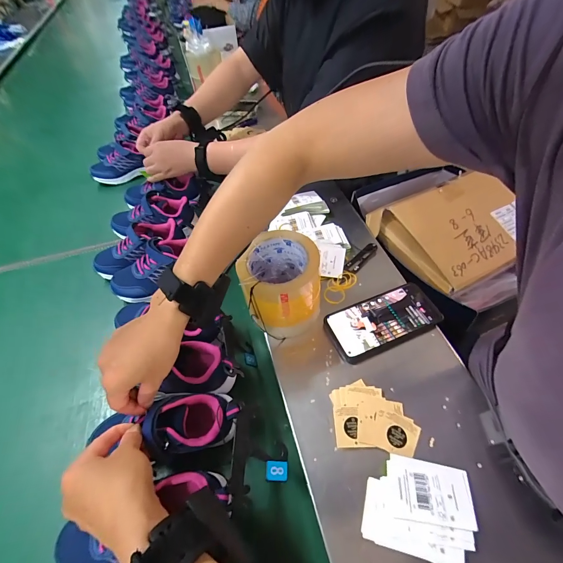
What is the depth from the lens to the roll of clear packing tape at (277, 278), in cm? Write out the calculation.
Edge pixels: (277, 230), (278, 339)
True span parallel to the image plane ≈ 14.9 cm
Apparent span = sqrt((278 - 277)^2 + (339 - 230)^2) = 109 px
Focal length ≈ 300 px
Distance = focal length * true span / apparent span = 300 * 14.9 / 109 = 41.0 cm
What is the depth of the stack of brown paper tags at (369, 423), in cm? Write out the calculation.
Edge pixels: (334, 428), (420, 428)
True span parallel to the image plane ≈ 10.2 cm
Apparent span = 420 - 334 = 86 px
Distance = focal length * true span / apparent span = 300 * 10.2 / 86 = 35.6 cm
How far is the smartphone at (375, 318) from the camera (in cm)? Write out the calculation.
Edge pixels: (332, 343), (431, 300)
True span parallel to the image plane ≈ 15.5 cm
Apparent span = sqrt((431 - 332)^2 + (343 - 300)^2) = 108 px
Distance = focal length * true span / apparent span = 300 * 15.5 / 108 = 43.1 cm
